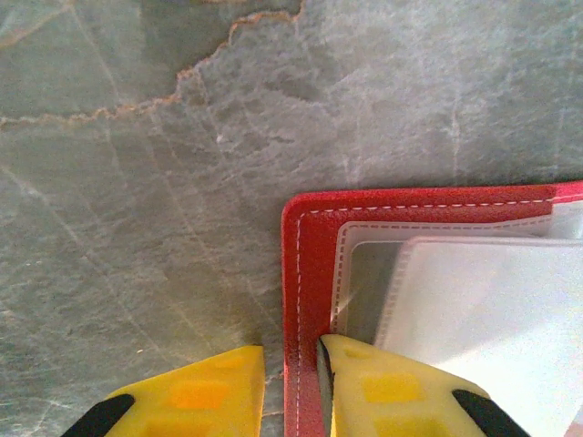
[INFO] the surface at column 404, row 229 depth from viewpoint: 3.1 inches
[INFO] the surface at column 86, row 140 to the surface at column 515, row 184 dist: 3.5 inches
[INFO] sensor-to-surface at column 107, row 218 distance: 2.8 inches
